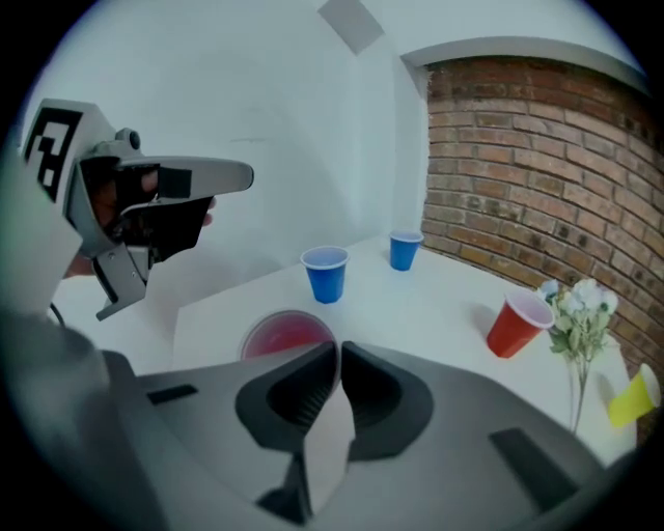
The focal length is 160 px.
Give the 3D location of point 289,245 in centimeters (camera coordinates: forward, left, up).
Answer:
(45.1, 14.7, 5.7)

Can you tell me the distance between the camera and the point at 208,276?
328mm

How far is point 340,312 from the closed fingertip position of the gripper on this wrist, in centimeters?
13.1

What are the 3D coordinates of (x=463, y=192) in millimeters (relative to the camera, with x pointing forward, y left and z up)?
(435, -434, 252)

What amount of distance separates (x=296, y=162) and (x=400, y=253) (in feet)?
1.187

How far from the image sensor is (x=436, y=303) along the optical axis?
240mm

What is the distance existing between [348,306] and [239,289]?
0.223 m

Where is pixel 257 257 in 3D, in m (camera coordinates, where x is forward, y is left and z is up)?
(0.401, 0.224, 0.018)

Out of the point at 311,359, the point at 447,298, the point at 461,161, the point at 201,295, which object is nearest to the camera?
the point at 311,359

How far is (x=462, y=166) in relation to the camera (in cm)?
40.3

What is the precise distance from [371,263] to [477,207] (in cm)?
44.0

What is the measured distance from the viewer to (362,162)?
1.615ft

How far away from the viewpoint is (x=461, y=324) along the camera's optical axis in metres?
0.194

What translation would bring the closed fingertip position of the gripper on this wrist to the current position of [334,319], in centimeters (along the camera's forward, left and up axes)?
(11.6, 0.0, -2.9)

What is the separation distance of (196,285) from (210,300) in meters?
0.121

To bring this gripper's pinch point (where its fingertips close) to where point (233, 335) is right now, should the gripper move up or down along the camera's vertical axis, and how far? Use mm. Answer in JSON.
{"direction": "down", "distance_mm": 51}

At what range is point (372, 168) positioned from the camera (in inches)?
18.61

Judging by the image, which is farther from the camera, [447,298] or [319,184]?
[319,184]

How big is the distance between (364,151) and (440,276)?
0.466 m

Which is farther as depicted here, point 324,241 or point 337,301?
point 324,241

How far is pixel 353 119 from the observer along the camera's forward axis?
42.3 cm

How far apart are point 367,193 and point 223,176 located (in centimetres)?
50.8

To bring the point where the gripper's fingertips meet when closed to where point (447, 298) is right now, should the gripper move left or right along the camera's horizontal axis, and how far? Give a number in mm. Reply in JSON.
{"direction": "right", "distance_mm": 203}

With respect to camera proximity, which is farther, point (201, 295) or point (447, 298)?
point (201, 295)

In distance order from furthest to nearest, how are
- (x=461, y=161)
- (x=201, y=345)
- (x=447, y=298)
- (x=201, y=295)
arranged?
1. (x=461, y=161)
2. (x=201, y=295)
3. (x=447, y=298)
4. (x=201, y=345)

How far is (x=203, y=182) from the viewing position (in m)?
0.082

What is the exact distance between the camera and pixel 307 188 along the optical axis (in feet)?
1.392
